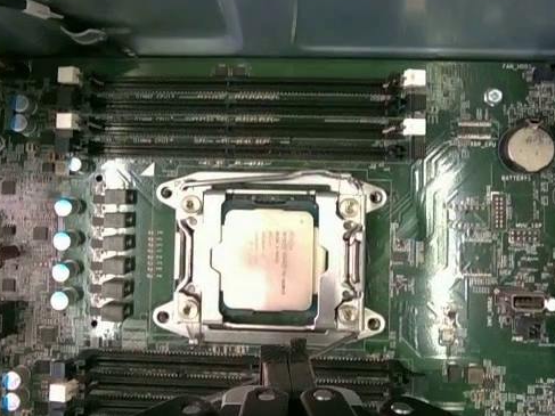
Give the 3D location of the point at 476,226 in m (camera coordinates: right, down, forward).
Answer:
(0.088, 0.008, 0.205)

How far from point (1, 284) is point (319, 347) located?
0.15 meters

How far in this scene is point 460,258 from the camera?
0.671 ft

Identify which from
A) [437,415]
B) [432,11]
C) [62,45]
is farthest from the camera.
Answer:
[62,45]

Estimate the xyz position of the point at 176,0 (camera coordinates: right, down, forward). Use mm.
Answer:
(-36, -73, 155)

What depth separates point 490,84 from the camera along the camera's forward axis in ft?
0.67

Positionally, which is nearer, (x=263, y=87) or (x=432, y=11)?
(x=432, y=11)

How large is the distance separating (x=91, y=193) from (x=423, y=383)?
0.17 m

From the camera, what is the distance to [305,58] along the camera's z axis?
0.666ft

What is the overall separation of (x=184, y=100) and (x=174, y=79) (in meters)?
0.01

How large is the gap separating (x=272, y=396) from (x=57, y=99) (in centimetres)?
15.9

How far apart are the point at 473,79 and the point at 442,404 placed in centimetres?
14.5

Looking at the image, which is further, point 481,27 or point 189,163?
point 189,163

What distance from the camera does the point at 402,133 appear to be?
19.1cm

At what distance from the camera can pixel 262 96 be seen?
0.20m

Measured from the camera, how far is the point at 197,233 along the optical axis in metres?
0.20

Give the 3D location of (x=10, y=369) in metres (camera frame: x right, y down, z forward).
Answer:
(-0.122, 0.074, 0.203)

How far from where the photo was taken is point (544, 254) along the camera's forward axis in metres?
0.20

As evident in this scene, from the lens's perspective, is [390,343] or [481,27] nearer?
[481,27]

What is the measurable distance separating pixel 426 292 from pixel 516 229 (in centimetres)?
4.9

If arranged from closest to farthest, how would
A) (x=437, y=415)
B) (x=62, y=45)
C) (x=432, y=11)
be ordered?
(x=437, y=415)
(x=432, y=11)
(x=62, y=45)

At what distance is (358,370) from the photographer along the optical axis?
200 mm

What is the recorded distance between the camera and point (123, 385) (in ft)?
0.66
